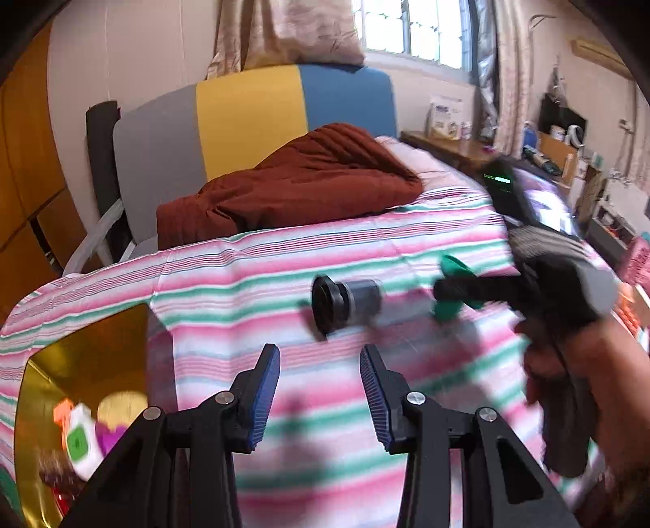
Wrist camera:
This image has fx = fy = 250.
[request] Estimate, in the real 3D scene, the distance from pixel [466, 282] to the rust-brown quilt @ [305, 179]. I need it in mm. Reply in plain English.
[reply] The direct distance between pixel [466, 282] and the rust-brown quilt @ [305, 179] works out to 352 mm.
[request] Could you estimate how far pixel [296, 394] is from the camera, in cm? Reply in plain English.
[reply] The z-distance from the camera to pixel [296, 394] is 19.6 cm.
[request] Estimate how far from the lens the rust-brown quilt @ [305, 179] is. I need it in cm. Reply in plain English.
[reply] Seen from the camera, the rust-brown quilt @ [305, 179] lies at a depth of 41.4 cm.
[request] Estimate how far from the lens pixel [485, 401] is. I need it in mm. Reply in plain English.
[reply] The distance from the camera to pixel [485, 401] is 173 mm.
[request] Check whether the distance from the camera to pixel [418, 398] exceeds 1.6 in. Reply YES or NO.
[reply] YES
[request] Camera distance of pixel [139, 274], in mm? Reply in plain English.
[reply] Pixel [139, 274] sits 331 mm from the camera.
